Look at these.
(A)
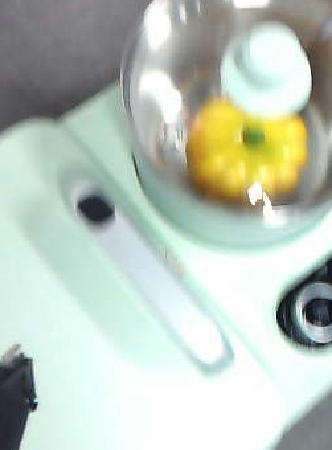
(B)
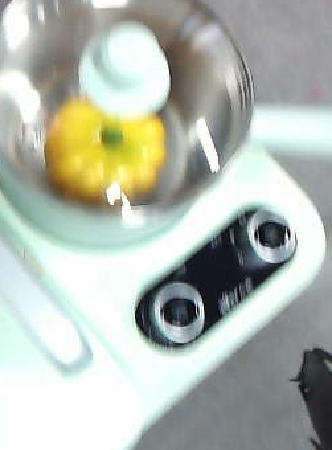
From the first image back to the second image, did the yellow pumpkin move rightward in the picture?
No.
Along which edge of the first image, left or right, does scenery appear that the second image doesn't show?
Left.
